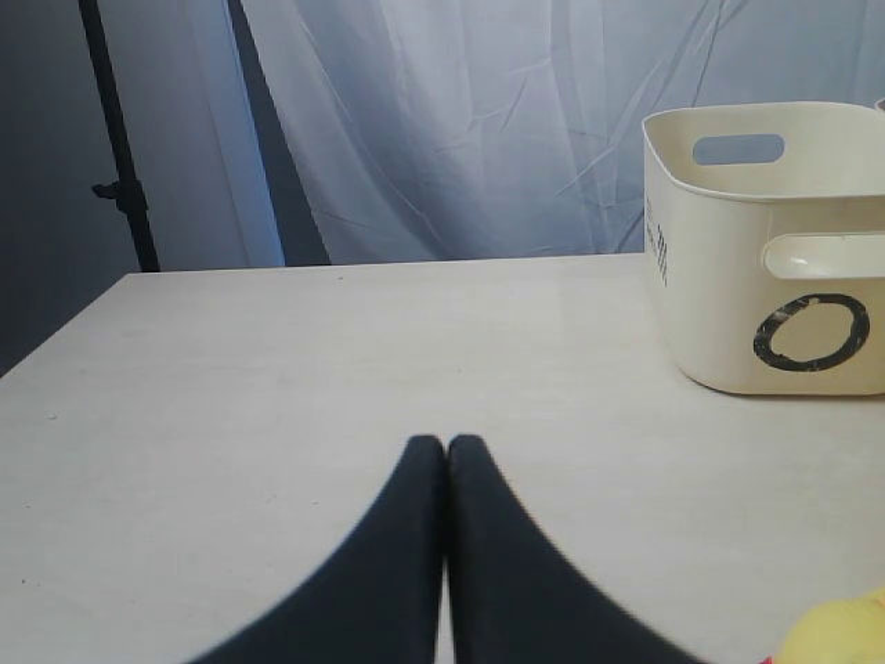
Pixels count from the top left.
In the wrist view, how should the gripper be shifted to sit in line with the rubber chicken?
(A) right: 137 mm; down: 119 mm
(B) left: 137 mm; up: 119 mm
(C) left: 137 mm; down: 119 mm
(D) right: 137 mm; up: 119 mm
=> A
Robot self-check: advance 38 mm in gripper direction; still short of the rubber chicken?
(A) No
(B) Yes
=> B
